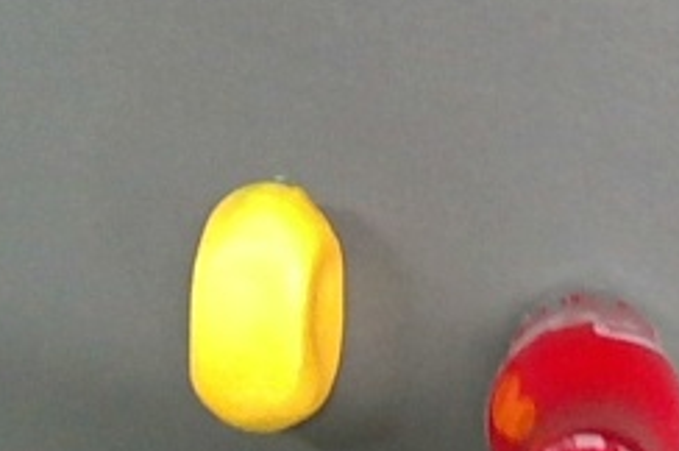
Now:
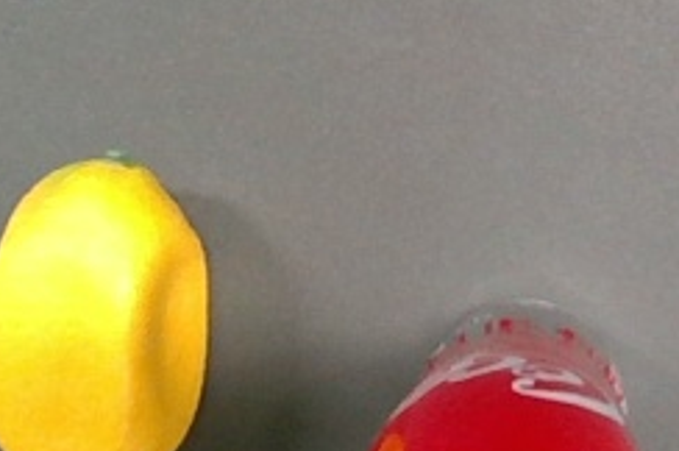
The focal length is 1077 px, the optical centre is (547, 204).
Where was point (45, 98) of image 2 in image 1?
[215, 136]
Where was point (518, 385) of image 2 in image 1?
[597, 328]
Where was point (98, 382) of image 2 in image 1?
[277, 346]
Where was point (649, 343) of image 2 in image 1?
out of view
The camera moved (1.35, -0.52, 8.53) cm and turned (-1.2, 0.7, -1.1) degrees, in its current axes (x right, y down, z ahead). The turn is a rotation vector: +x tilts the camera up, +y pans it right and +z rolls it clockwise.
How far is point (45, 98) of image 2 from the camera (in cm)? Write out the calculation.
Same point in image 1: (215, 136)
Lens distortion: small
Without the rotation = (215, 136) rotated by (1.2, -0.7, 1.1) degrees = (202, 106)
Shift in x = 202 − 45 = 157 px
Pixels from centre = 202 − 547 = -345 px
Depth = (focal length × move right − pixels from centre × move ahead) ÷ shift = (1077 × 1.35 − (-345) × 8.53) ÷ 157 = (1453.95 − (-2942.85)) ÷ 157 = 4396.8 ÷ 157 = 28.0 cm
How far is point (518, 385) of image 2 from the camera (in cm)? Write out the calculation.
Same point in image 1: (597, 328)
Lens distortion: small
Without the rotation = (597, 328) rotated by (1.2, -0.7, 1.1) degrees = (582, 306)
Shift in y = 306 − 385 = -79 px
Pixels from centre = 306 − 204 = 102 px
Depth = (focal length × move down − pixels from centre × move ahead) ÷ shift = (1077 × (-0.52) − 102 × 8.53) ÷ (-79) = (-560.04 − 870.06) ÷ (-79) = -1430.1 ÷ (-79) = 18.1 cm
